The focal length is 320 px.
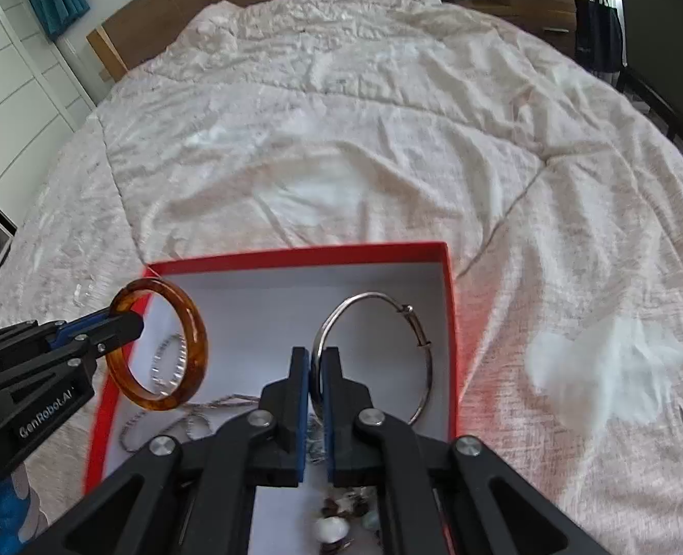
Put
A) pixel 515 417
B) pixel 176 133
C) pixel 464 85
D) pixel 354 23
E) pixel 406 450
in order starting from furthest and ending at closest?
pixel 354 23 → pixel 176 133 → pixel 464 85 → pixel 515 417 → pixel 406 450

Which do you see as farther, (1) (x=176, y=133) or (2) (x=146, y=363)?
(1) (x=176, y=133)

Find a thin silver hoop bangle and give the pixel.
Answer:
[373,354]

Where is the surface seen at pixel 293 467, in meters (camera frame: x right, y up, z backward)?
(-0.011, -0.046, -0.066)

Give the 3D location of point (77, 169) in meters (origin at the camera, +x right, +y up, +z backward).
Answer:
(-0.692, 0.289, -0.583)

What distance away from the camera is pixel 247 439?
69mm

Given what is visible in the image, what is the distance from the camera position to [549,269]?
14.9cm

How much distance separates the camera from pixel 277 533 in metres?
0.125

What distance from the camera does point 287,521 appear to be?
0.421 feet

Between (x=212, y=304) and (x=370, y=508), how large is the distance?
0.551 ft

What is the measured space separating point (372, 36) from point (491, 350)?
635mm

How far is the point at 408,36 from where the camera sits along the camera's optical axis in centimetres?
45.2

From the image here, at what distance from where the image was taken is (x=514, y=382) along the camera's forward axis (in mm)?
132

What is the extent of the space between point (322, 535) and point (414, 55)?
1.734 feet

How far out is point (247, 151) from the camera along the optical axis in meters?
0.321

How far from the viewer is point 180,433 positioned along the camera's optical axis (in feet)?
0.546

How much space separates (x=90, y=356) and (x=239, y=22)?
1.222 m

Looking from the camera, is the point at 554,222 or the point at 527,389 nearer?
the point at 527,389
